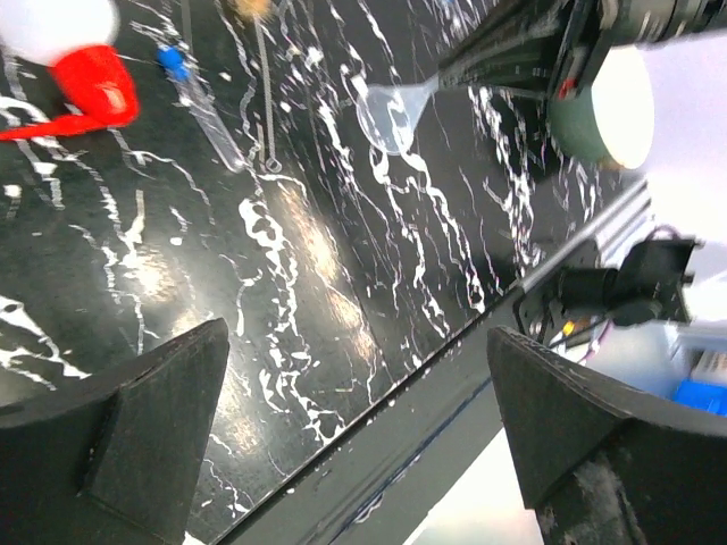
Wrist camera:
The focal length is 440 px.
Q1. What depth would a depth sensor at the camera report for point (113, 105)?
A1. 24.1 centimetres.

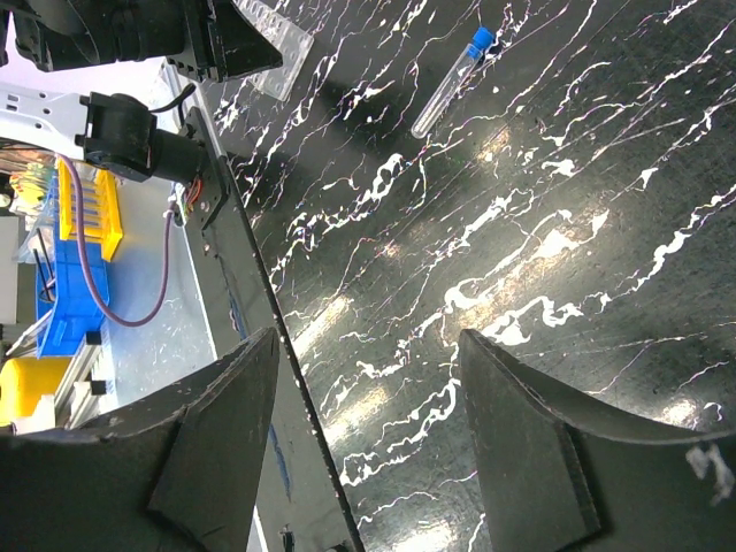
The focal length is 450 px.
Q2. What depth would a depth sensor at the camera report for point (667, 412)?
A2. 22.5 centimetres.

